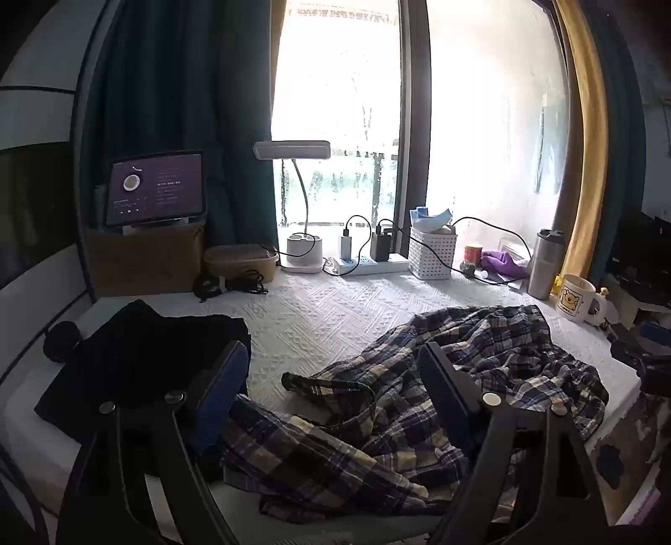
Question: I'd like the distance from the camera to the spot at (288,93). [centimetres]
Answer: 56.0 cm

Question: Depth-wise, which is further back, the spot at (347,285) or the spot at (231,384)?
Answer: the spot at (347,285)

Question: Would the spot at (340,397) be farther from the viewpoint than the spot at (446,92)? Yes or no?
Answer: no

